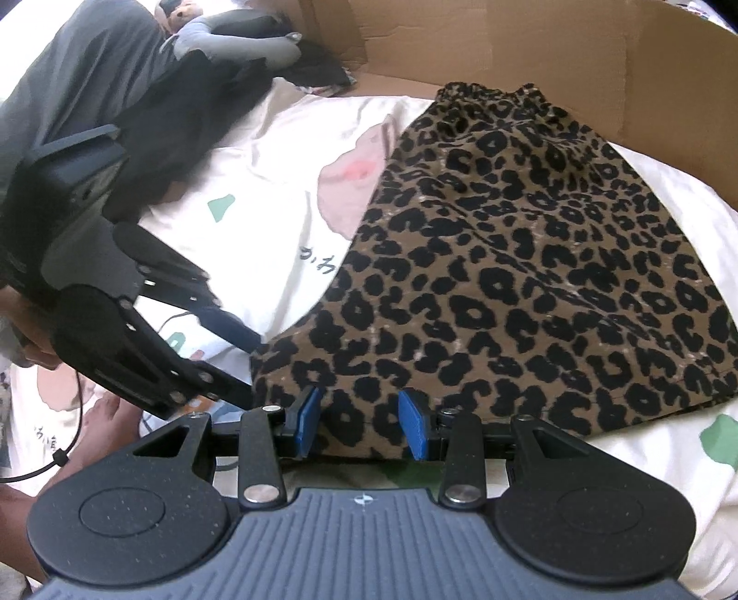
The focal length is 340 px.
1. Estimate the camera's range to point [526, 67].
13.5 in
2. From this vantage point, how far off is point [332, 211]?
12.8 in
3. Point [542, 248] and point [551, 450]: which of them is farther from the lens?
point [542, 248]
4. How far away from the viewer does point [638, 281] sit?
7.7 in
